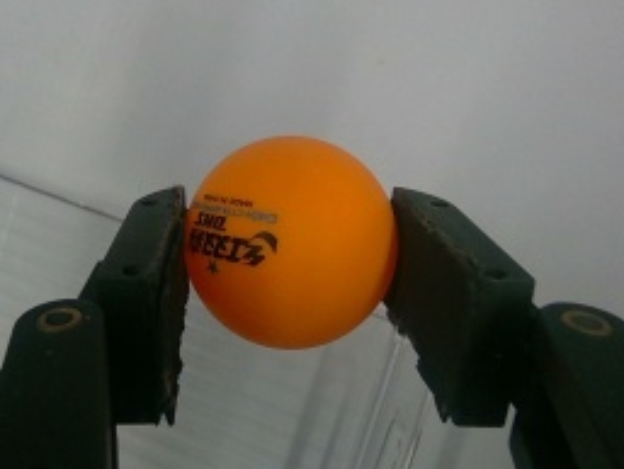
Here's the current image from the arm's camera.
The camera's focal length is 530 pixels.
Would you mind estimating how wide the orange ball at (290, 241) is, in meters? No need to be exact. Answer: I'd estimate 0.03 meters.
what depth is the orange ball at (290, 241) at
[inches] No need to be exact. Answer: About 3 inches from the camera.
